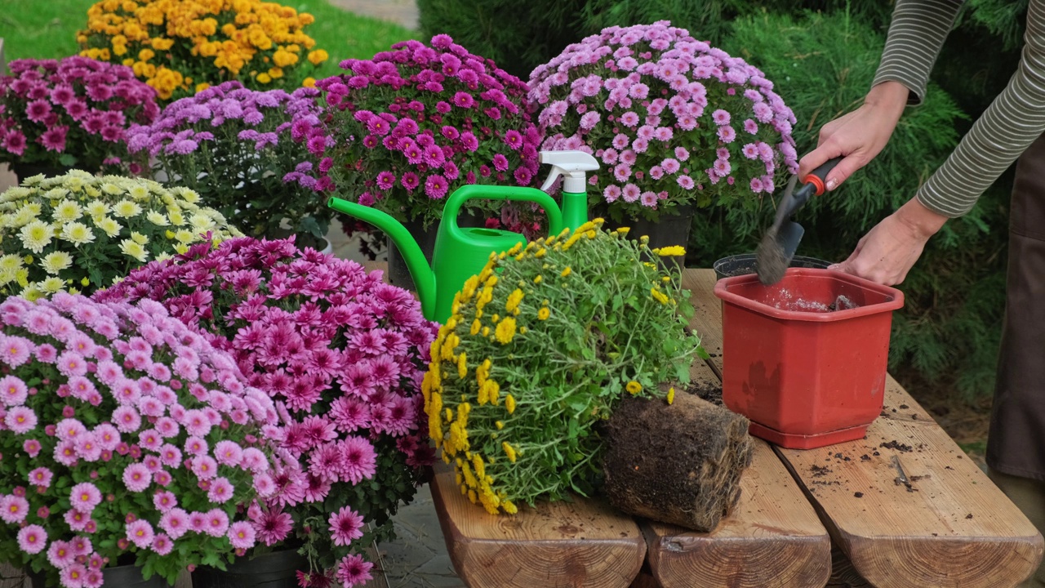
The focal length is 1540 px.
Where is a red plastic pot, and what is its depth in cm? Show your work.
Position in the image: (807, 354)
Opposite edges: (802, 447), (809, 270)
Size in the image = √((809 − 802)² + (447 − 270)²) = 177 px
True size ≈ 21.5 cm
Depth = focal length × true size / size in the image = 1540 × 21.5 / 177 = 187.1 cm
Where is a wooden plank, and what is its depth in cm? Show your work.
Position in the image: (747, 535)
Opposite edges: (649, 562), (816, 516)
Size in the image = √((816 − 649)² + (562 − 516)²) = 173 px
True size ≈ 19.0 cm
Depth = focal length × true size / size in the image = 1540 × 19.0 / 173 = 169.1 cm
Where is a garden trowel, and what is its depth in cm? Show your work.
Position in the image: (787, 227)
Opposite edges: (760, 280), (836, 157)
Size in the image = √((836 − 760)² + (280 − 157)²) = 145 px
True size ≈ 18.1 cm
Depth = focal length × true size / size in the image = 1540 × 18.1 / 145 = 192.2 cm
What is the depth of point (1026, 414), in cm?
216.4
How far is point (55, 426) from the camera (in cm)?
162.6
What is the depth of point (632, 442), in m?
1.679
